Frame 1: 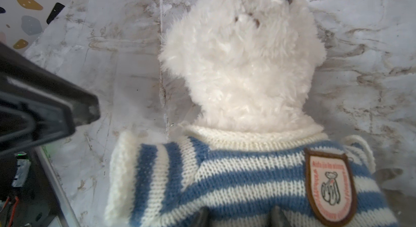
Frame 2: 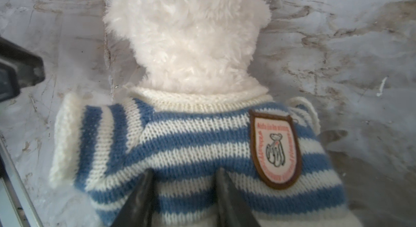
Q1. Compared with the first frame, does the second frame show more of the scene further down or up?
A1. down

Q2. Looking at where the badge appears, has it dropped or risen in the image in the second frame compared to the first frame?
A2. risen

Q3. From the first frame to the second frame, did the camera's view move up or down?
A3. down

